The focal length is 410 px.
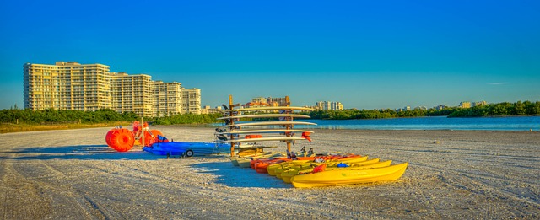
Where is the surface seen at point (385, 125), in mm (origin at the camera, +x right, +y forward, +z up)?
(18183, 65375, -2398)

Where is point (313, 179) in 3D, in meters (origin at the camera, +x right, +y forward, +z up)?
(0.94, 8.96, -1.50)

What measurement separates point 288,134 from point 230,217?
781 centimetres

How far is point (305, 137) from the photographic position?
14391mm

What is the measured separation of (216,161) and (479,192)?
874cm

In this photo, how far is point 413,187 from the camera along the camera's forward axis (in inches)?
350

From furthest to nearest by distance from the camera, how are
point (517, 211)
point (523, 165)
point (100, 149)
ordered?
1. point (100, 149)
2. point (523, 165)
3. point (517, 211)

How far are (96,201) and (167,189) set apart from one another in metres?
1.63

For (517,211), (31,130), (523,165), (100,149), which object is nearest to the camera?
(517,211)

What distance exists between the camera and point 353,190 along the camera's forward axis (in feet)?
28.3

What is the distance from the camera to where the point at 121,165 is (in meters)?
14.0

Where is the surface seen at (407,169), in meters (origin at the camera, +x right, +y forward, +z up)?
(3.82, 11.53, -1.67)

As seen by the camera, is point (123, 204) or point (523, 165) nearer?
point (123, 204)

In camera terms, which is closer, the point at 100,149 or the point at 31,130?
the point at 100,149

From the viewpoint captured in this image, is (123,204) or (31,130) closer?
(123,204)

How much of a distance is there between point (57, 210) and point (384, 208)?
226 inches

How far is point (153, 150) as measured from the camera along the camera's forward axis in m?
16.5

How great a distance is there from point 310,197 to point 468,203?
281 cm

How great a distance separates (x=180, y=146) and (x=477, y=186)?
10644mm

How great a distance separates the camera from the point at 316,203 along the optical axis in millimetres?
7477

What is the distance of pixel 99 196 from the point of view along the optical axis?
8.55 meters

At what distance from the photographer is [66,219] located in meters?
6.67

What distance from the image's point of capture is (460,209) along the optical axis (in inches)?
271
